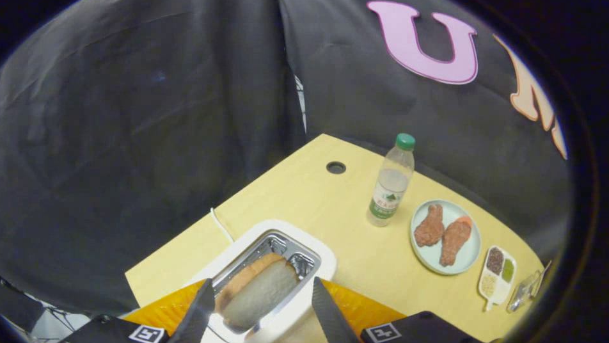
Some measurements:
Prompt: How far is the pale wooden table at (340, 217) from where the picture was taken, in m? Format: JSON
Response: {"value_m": 0.46}

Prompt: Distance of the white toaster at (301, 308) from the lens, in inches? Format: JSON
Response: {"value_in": 6}

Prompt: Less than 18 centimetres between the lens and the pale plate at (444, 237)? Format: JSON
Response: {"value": false}

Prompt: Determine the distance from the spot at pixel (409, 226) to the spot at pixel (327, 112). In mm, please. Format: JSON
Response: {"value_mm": 514}

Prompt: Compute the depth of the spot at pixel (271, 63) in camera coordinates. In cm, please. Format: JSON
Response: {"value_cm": 62}

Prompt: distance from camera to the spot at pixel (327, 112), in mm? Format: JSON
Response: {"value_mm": 732}

